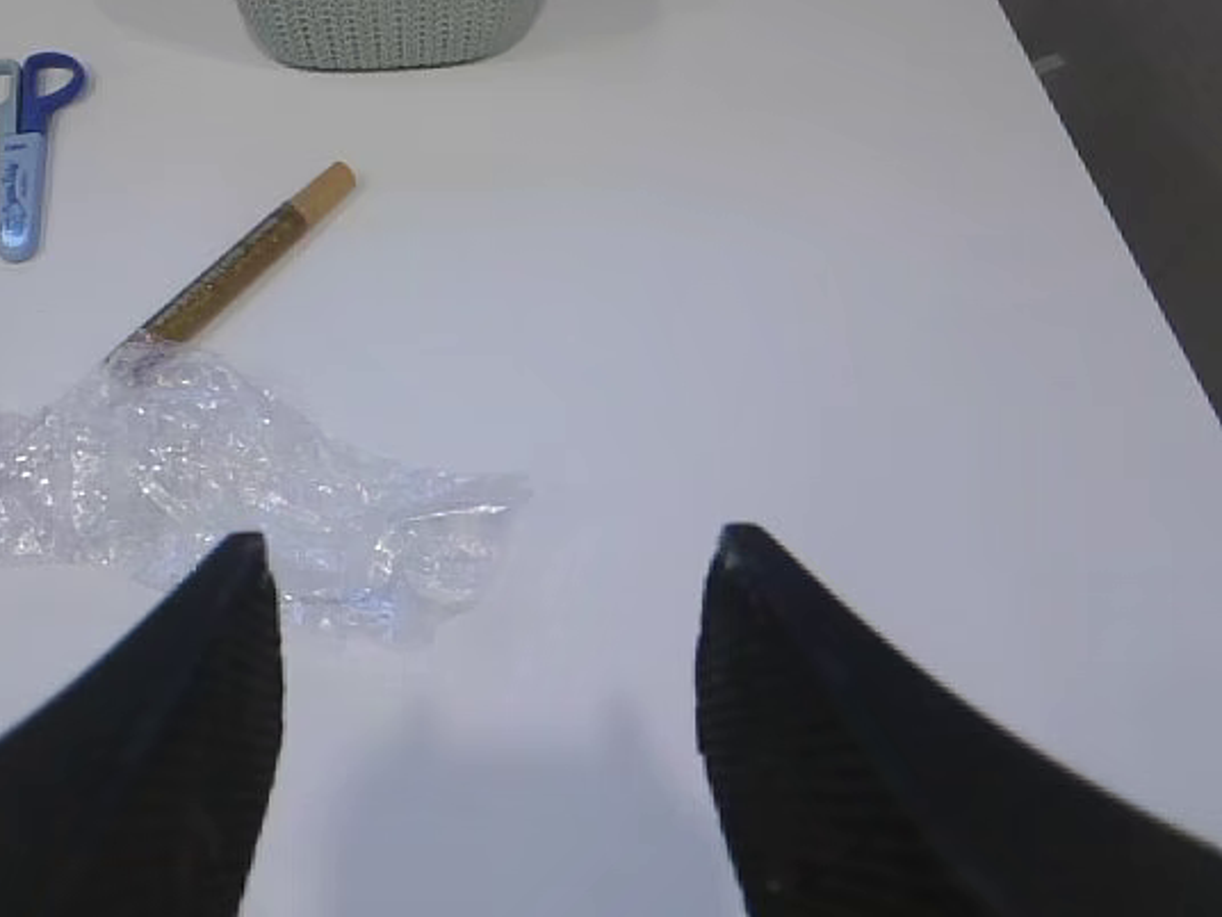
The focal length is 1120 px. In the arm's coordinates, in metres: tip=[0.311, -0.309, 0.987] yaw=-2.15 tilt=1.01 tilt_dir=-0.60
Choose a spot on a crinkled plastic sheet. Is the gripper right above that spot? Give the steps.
Crinkled plastic sheet: pixel (165, 455)
Spot straight below the gripper: (458, 870)
Offset right in the image ≈ -0.101 m
Offset up in the image ≈ 0.135 m
Image right, in the arm's axes = (cos(yaw), sin(yaw)) = (cos(-2.15), sin(-2.15)) = (-0.547, -0.837)
Image up, in the arm's axes = (-sin(yaw), cos(yaw)) = (0.837, -0.547)
Move = offset right × image right + offset up × image up = -0.101 × (-0.547, -0.837) + 0.135 × (0.837, -0.547) = (0.168, 0.011) m
New position = tip + move = (0.311, -0.309) + (0.168, 0.011) = (0.479, -0.298) m
Length of the move = √(0.168² + 0.011²) = 0.168 m
Lined up (within 0.02 m)? 0.168 ≥ 0.02, so no
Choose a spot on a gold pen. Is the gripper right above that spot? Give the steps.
Gold pen: pixel (277, 233)
Spot straight below the gripper: (458, 870)
Offset right in the image ≈ -0.070 m
Offset up in the image ≈ 0.231 m
Image right, in the arm's axes = (cos(yaw), sin(yaw)) = (cos(-2.15), sin(-2.15)) = (-0.547, -0.837)
Image up, in the arm's axes = (-sin(yaw), cos(yaw)) = (0.837, -0.547)
Move = offset right × image right + offset up × image up = -0.070 × (-0.547, -0.837) + 0.231 × (0.837, -0.547) = (0.232, -0.068) m
New position = tip + move = (0.311, -0.309) + (0.232, -0.068) = (0.543, -0.377) m
Length of the move = √(0.232² + (-0.068)²) = 0.242 m
Lined up (within 0.02 m)? 0.242 ≥ 0.02, so no
